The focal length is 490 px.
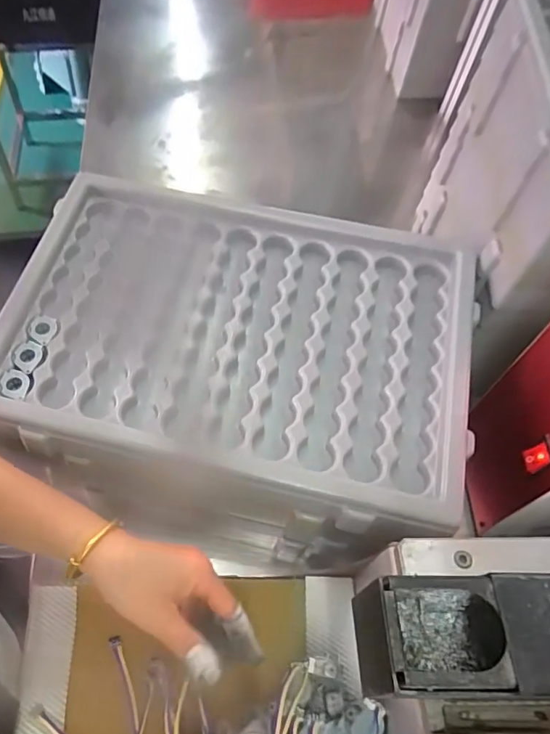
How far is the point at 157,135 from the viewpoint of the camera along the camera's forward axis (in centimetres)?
82.3

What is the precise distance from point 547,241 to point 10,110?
2359 millimetres

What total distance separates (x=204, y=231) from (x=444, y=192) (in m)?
0.307

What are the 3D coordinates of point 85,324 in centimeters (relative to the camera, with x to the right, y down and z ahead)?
(-16.9, -3.3, 42.4)

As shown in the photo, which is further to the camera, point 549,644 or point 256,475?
point 256,475

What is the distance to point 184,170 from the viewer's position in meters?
0.808

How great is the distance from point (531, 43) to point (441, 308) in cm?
24.1

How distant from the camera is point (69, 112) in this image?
2.299 m

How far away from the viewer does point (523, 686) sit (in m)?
0.208

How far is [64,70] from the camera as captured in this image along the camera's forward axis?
226.2cm

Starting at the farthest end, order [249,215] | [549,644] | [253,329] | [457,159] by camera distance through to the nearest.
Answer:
[457,159]
[249,215]
[253,329]
[549,644]

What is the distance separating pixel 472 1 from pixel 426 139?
161 mm

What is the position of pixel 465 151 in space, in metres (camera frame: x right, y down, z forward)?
(0.197, -0.219, 0.638)

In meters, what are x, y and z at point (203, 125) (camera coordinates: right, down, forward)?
(-0.120, -0.345, 0.823)

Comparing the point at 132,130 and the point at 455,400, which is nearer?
the point at 455,400

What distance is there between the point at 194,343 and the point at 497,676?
0.323m

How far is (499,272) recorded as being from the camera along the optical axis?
0.493 meters

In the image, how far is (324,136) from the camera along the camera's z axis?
3.027ft

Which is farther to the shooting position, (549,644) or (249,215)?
(249,215)

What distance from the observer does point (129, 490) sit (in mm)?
417

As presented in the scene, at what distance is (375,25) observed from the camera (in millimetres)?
1181

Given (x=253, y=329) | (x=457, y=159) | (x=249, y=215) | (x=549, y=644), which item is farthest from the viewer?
(x=457, y=159)

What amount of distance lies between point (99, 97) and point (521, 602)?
2.988ft
